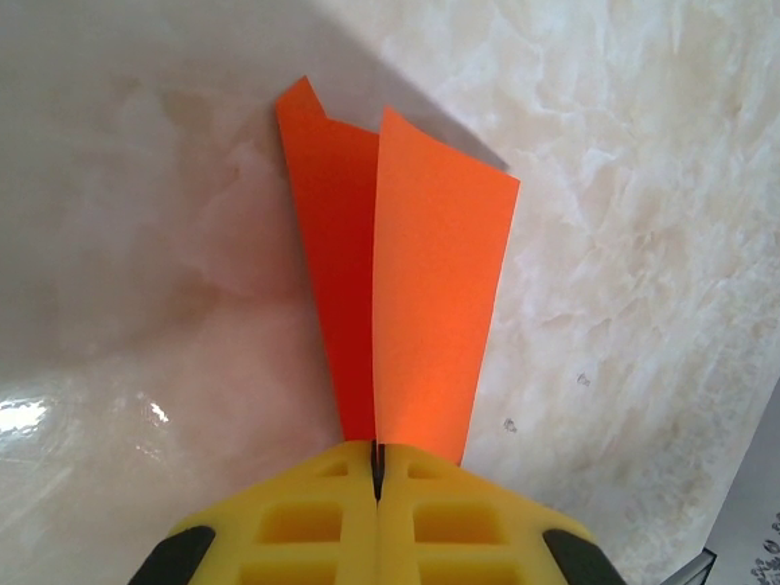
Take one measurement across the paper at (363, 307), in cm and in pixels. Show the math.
Real size ~ 7.8 cm
Opposite edges: (341, 417), (403, 120)
Size in the image = sqrt((403 - 341)**2 + (417 - 120)**2) = 303 px
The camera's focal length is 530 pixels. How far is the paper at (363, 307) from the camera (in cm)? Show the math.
Distance from the camera = focal length * real size / size in the image = 530 * 7.8 / 303 = 13.6 cm
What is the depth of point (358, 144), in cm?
12.0
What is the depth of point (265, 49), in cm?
10.5
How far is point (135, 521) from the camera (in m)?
0.120
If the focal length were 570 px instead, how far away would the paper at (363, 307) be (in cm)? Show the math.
Distance from the camera = focal length * real size / size in the image = 570 * 7.8 / 303 = 14.7 cm
